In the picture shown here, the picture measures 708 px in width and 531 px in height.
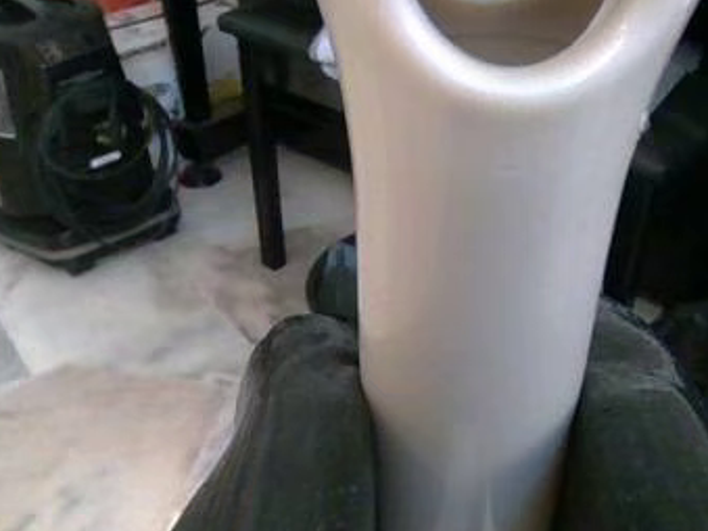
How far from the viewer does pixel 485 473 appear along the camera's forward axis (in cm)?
7.6

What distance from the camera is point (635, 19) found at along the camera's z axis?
62 mm

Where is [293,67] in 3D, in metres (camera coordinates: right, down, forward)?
(-0.081, -0.266, 1.171)

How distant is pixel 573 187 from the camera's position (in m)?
0.063

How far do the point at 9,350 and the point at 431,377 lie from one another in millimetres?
1361

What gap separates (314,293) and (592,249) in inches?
36.83

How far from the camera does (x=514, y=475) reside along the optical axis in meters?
0.077

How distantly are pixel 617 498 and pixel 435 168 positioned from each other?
30mm

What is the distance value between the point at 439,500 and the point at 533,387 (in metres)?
0.015

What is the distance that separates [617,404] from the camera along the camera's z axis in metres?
0.075

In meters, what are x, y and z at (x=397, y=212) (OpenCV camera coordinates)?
(0.003, -0.004, 0.066)

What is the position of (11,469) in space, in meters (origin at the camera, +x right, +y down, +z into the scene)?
(-0.454, 0.271, 1.135)

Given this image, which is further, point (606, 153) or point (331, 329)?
point (331, 329)

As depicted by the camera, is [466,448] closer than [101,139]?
Yes

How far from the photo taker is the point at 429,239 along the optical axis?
6.5 cm

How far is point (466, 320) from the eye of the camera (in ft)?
0.221

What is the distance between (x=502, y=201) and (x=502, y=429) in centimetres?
2.2

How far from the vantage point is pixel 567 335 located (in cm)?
7.0

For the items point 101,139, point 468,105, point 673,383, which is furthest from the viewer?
point 101,139

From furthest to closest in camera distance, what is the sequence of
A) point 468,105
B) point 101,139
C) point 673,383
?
point 101,139, point 673,383, point 468,105

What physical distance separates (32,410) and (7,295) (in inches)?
10.98

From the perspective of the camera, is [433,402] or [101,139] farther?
[101,139]

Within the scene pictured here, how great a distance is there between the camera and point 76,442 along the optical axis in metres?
1.168
